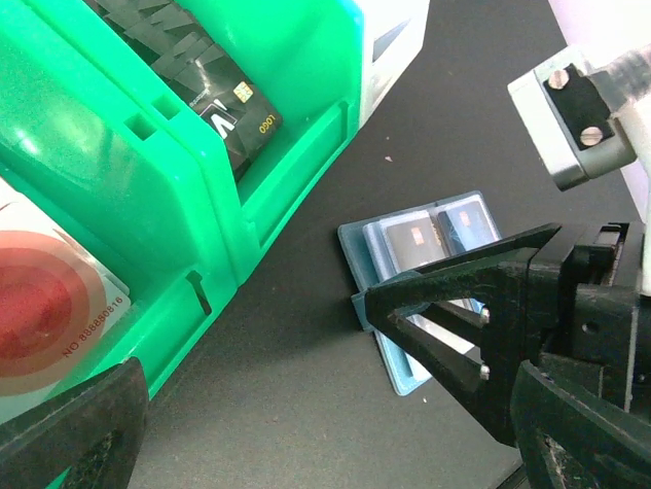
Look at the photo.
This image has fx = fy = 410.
camera-nearest of the spot at 505,275 and the spot at 275,430 ... the spot at 505,275
the red-and-white card at pixel 39,306 range from camera ... 13.0 centimetres
depth reading for the spot at 572,287 ... 12.6 centimetres
nearer the camera, the spot at 48,146 or the spot at 333,367 ... the spot at 48,146
the spot at 151,143 z-depth ... 10.5 centimetres
distance from camera to the spot at 590,14 ... 65.7 centimetres
